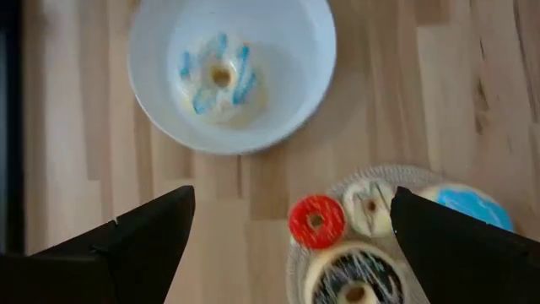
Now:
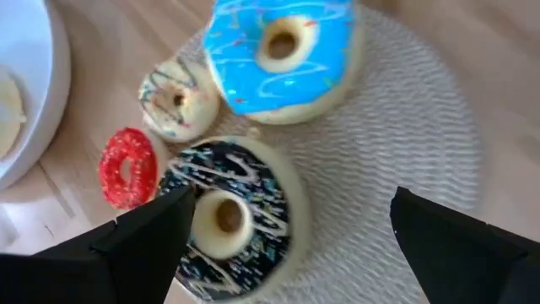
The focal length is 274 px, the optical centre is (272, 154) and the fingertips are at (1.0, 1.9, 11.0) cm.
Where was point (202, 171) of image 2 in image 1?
[370, 273]
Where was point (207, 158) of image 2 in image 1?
[379, 270]
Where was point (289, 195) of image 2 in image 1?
out of view
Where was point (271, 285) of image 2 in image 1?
out of view
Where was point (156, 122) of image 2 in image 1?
[355, 216]
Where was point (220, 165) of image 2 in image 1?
[382, 278]
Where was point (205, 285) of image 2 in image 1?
out of view
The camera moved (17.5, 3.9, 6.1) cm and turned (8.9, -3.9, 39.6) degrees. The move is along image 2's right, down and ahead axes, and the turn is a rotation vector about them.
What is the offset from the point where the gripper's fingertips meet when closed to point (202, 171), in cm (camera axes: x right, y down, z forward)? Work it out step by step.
Same point in image 1: (370, 273)
Lens distortion: small
Without the rotation = (370, 273) rotated by (-8.9, 3.9, -39.6) degrees = (471, 221)
Disparity in x = 471 - 202 = 269 px
Pixels from centre = 471 - 272 = 199 px
Depth = (focal length · move right - pixels from centre · move ahead) / disparity = (274 · 17.5 - 199 · 6.1) / 269 = (4795 - 1213.9) / 269 = 3581.1 / 269 = 13.3 cm
Right of the camera = (x - centre x) · depth / focal length = (202 - 272) · 13.3 / 274 = -3.4 cm
Down from the camera = (y - centre y) · depth / focal length = (171 - 154) · 13.3 / 274 = 0.8 cm
From the fingertips = (right, down, depth) - fingertips = (-3.4, 0.8, 13.3) - (1.0, 1.9, 11.0) = (-4.4, -1.1, 2.3) cm
Between the fingers? no
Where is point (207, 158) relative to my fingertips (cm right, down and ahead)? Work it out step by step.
Same point in image 1: (379, 270)
Lens distortion: small
Without the rotation = (379, 270) rotated by (-8.9, 3.9, -39.6) degrees = (476, 212)
Disparity in x = 476 - 207 = 269 px
Pixels from centre = 476 - 272 = 204 px
Depth = (focal length · move right - pixels from centre · move ahead) / disparity = (274 · 17.5 - 204 · 6.1) / 269 = (4795 - 1244.4) / 269 = 3550.6 / 269 = 13.2 cm
Right of the camera = (x - centre x) · depth / focal length = (207 - 272) · 13.2 / 274 = -3.1 cm
Down from the camera = (y - centre y) · depth / focal length = (158 - 154) · 13.2 / 274 = 0.2 cm
From the fingertips = (right, down, depth) - fingertips = (-3.1, 0.2, 13.2) - (1.0, 1.9, 11.0) = (-4.1, -1.7, 2.2) cm
Between the fingers? no
